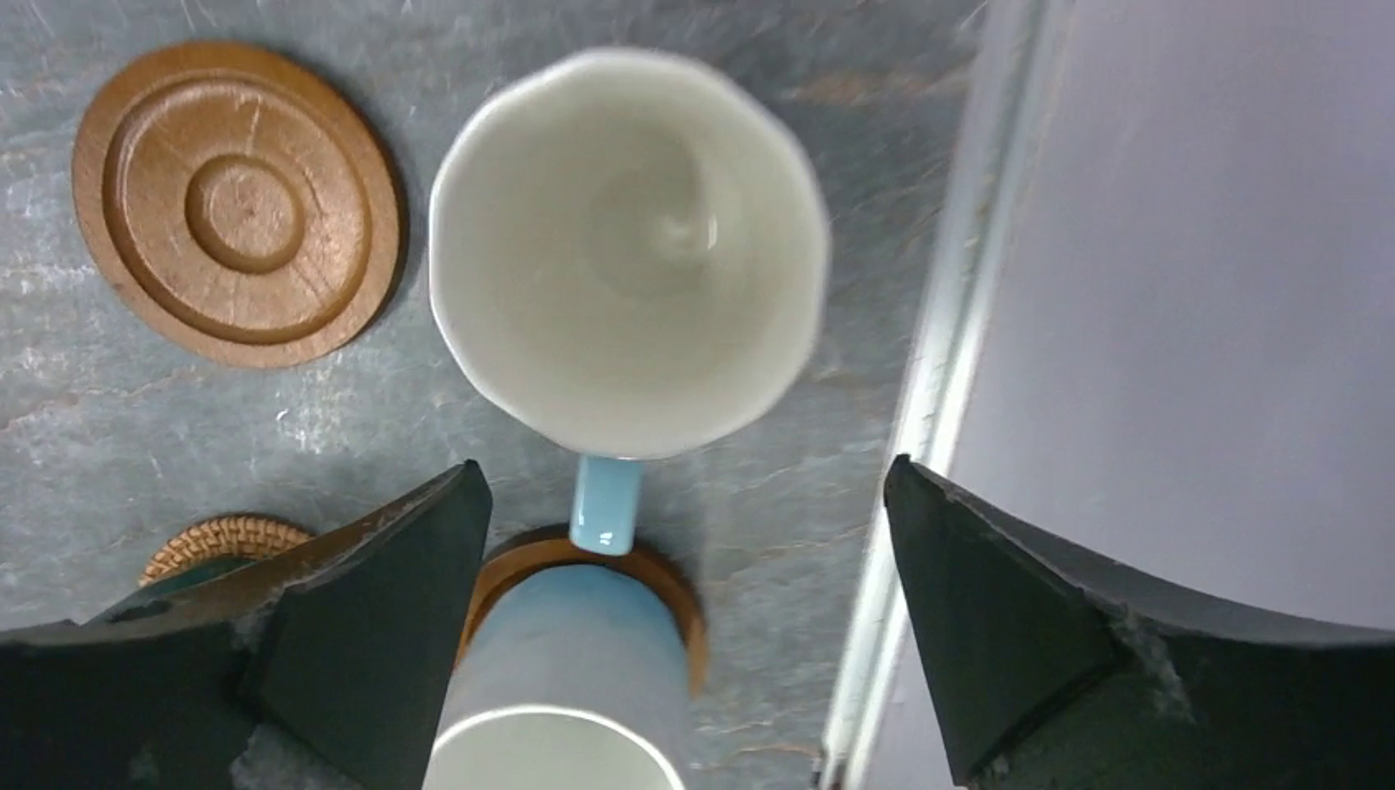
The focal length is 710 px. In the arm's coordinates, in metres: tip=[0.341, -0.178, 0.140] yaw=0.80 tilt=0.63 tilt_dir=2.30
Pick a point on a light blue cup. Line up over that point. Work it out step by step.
Light blue cup: at (627, 239)
Where the gripper would land: (685, 466)
Gap right in the picture: about -0.015 m
Gap up in the picture: about 0.044 m
Picture right, in the arm's axes = (cos(yaw), sin(yaw)) = (cos(0.80), sin(0.80)) = (0.697, 0.717)
Picture up, in the arm's axes = (-sin(yaw), cos(yaw)) = (-0.717, 0.697)
Move = gap right * picture right + gap up * picture up = -0.015 * (0.697, 0.717) + 0.044 * (-0.717, 0.697) = (-0.042, 0.020) m
Target = tip + move = (0.341, -0.178) + (-0.042, 0.020) = (0.299, -0.158) m
Distance to move = sqrt((-0.042)^2 + 0.020^2) = 0.047 m
Lined up already (within 0.02 m)? 0.047 >= 0.02, so no
